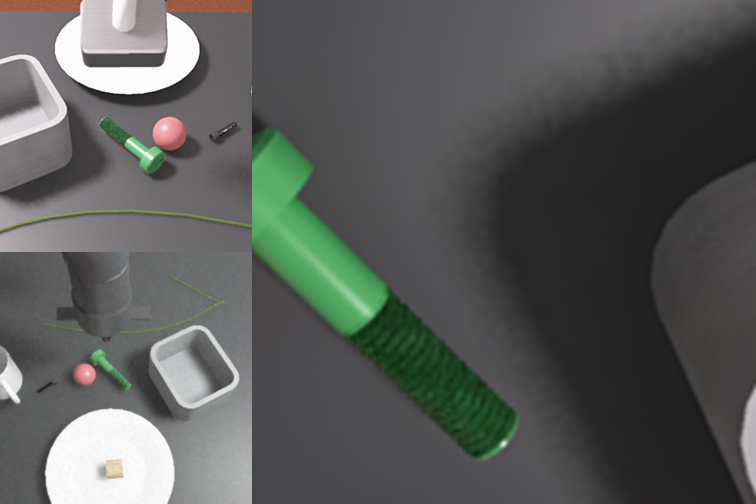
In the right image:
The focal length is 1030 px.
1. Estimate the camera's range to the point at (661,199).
Approx. 24.7 centimetres
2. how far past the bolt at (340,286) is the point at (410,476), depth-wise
Approx. 4.5 centimetres
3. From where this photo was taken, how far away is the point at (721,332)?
Approx. 20.2 centimetres
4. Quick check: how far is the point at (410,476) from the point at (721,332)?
Approx. 10.4 centimetres
